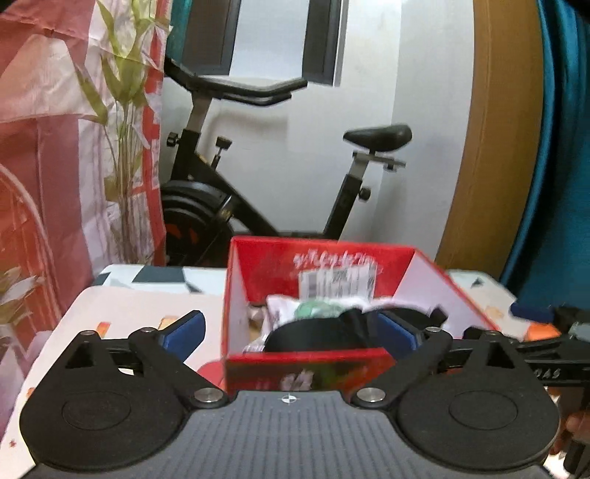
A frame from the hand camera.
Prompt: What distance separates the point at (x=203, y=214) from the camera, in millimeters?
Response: 887 mm or so.

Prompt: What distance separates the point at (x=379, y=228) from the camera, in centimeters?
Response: Looks like 124.0 cm.

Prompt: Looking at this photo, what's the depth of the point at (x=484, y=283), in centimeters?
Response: Around 59.0 cm.

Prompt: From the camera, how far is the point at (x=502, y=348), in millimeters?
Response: I'd estimate 70 mm.

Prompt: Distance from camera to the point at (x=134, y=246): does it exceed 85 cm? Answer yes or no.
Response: no

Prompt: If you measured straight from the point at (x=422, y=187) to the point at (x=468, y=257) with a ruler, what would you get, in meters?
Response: Just about 0.307 m.

